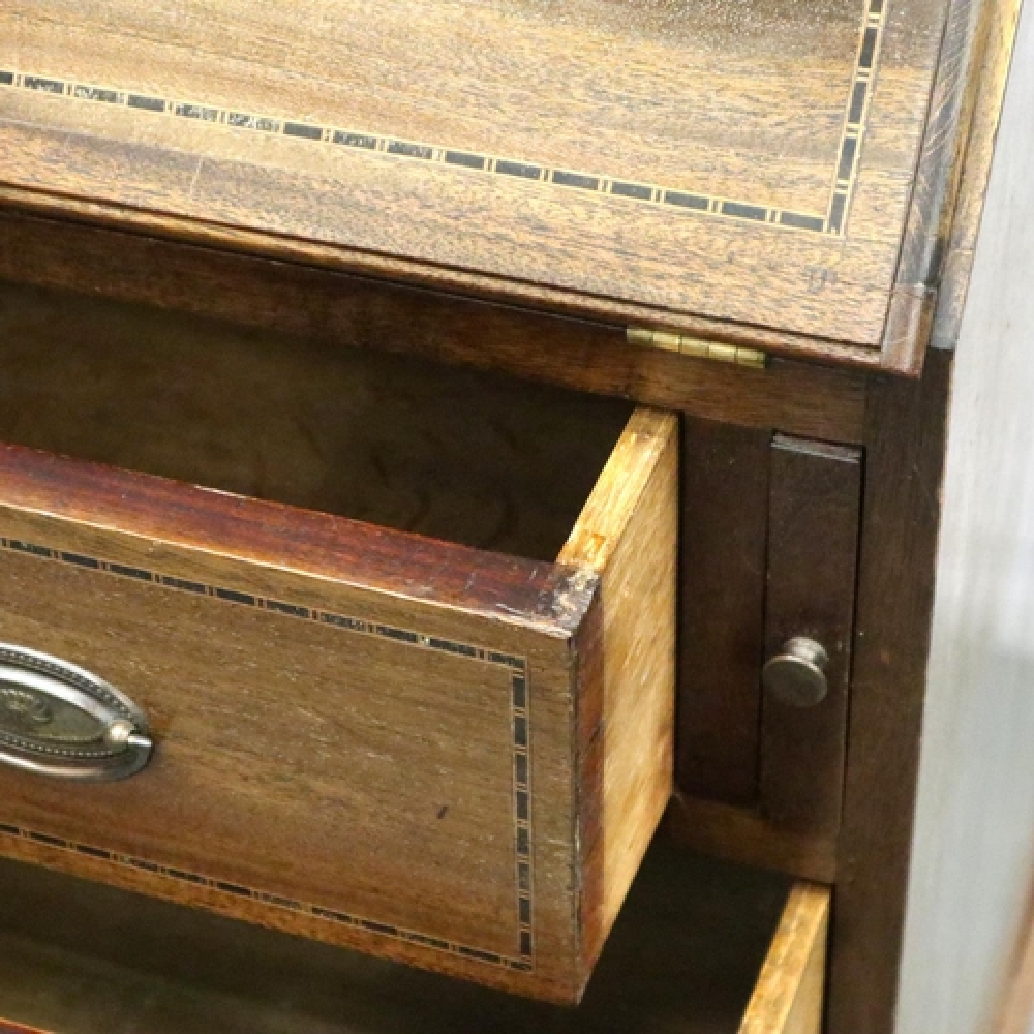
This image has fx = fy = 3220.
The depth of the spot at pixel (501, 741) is 95cm.
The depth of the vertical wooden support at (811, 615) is 104cm.
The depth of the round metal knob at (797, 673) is 104cm.
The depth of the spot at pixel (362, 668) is 95cm.
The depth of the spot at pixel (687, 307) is 97cm.
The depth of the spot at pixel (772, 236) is 96cm.
